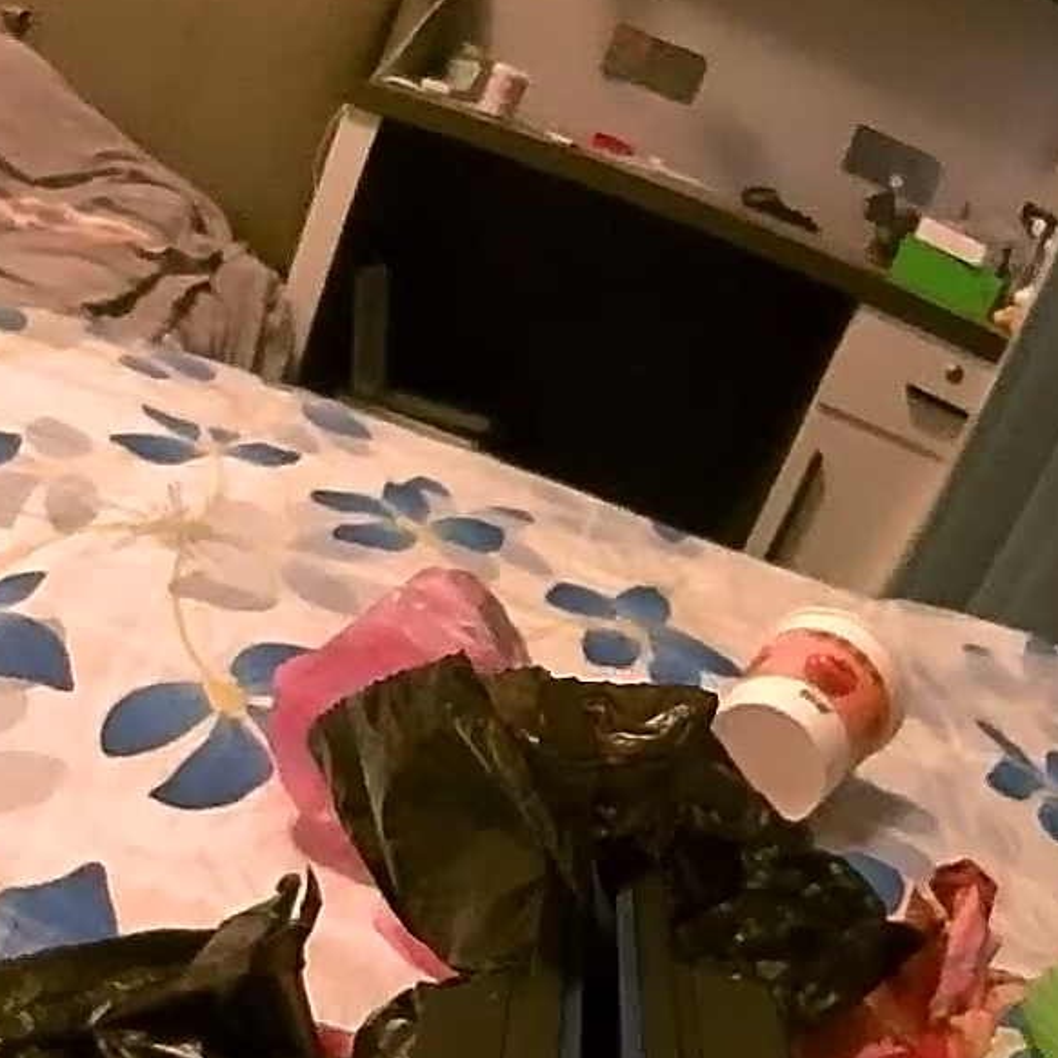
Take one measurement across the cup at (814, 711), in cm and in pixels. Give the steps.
Actual span ≈ 5.9 cm
Edge pixels: (756, 653), (863, 760)
Apparent span = sqrt((863 - 756)^2 + (760 - 653)^2) = 151 px
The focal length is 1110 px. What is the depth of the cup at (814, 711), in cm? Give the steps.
Distance from the camera = focal length * actual span / apparent span = 1110 * 5.9 / 151 = 43.4 cm
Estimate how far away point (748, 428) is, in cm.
155.1
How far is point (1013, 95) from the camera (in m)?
1.737
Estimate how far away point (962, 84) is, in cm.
173.7
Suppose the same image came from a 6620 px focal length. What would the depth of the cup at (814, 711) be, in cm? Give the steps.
Distance from the camera = focal length * actual span / apparent span = 6620 * 5.9 / 151 = 258.7 cm
